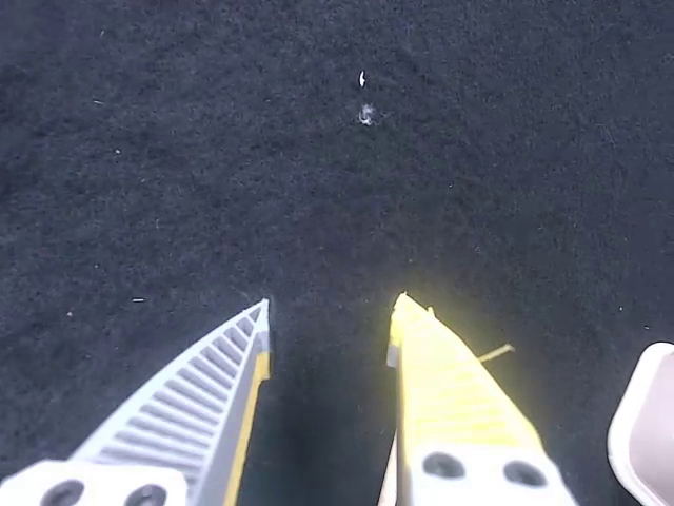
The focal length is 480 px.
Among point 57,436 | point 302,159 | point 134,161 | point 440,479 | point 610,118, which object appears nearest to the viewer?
point 440,479

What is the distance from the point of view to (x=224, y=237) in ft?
0.551

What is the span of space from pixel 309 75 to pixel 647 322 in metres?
0.192

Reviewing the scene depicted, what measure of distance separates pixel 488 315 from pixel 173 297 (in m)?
0.123

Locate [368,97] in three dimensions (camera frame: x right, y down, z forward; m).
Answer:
(0.018, -0.063, 0.202)

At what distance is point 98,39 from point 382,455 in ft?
0.576

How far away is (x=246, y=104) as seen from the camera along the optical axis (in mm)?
182

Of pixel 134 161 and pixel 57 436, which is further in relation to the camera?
pixel 134 161

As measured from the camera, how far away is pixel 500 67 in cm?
23.4

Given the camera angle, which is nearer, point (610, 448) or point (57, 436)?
point (57, 436)

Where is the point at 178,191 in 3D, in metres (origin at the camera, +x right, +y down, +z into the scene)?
(-0.051, -0.019, 0.166)

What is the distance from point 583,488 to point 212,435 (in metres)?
0.175

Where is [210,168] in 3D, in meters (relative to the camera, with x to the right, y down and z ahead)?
(-0.041, -0.028, 0.172)

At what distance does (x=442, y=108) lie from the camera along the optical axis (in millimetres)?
215

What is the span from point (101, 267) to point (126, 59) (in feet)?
0.244

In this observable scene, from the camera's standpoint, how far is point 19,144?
0.151m

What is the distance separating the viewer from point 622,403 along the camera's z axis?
0.207 metres

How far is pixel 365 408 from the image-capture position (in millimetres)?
170

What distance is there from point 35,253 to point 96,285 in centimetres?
2.0

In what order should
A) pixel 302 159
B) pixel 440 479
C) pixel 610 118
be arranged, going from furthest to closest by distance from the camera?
pixel 610 118 → pixel 302 159 → pixel 440 479

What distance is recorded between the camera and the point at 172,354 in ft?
0.502

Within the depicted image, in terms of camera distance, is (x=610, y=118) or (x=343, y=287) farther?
(x=610, y=118)

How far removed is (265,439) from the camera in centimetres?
15.7
